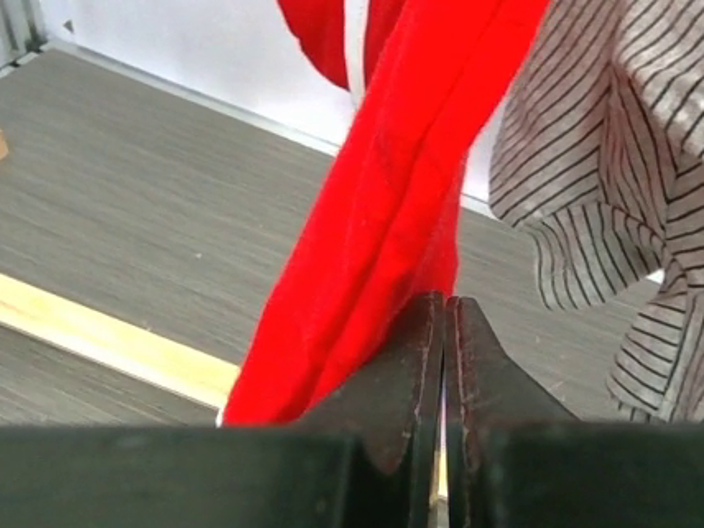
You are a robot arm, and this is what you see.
Prompt: I'd like to know the distance between point 509,324 and point 53,443.
A. 23.5 centimetres
B. 51.2 centimetres
Response: B. 51.2 centimetres

Prompt: How far does point 533,155 sit from point 181,61?
A. 22.8 centimetres
B. 109.1 centimetres
C. 10.4 centimetres
D. 49.9 centimetres
Response: D. 49.9 centimetres

Prompt: How far is point 206,268 away from point 678,339?
A. 68.2 centimetres
B. 21.0 centimetres
C. 123.0 centimetres
D. 37.9 centimetres
Response: D. 37.9 centimetres

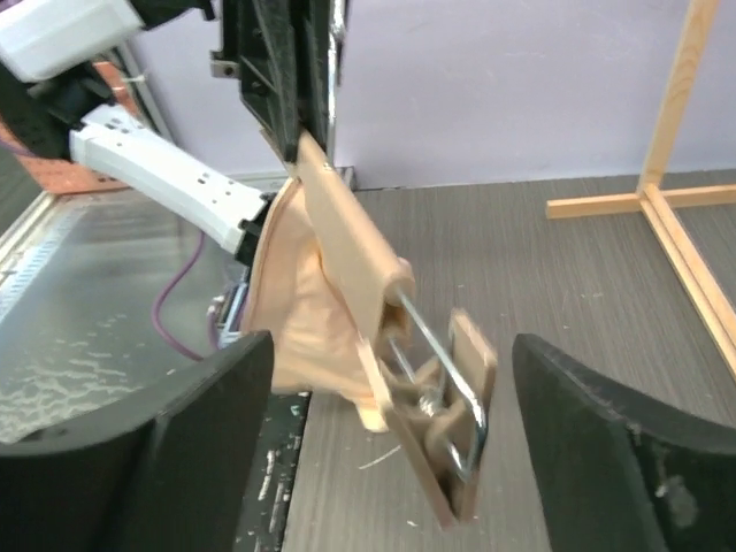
Prompt: I'd like to know the distance between point 47,128 and point 549,207.
A. 59.6 centimetres
B. 126.9 centimetres
Response: A. 59.6 centimetres

Prompt: How far does point 529,227 sit from point 335,518?
A. 45.5 centimetres
B. 76.8 centimetres
C. 129.8 centimetres
D. 219.3 centimetres
Response: A. 45.5 centimetres

Prompt: How far is point 69,100 away from point 648,168?
A. 34.5 centimetres
B. 67.6 centimetres
Response: B. 67.6 centimetres

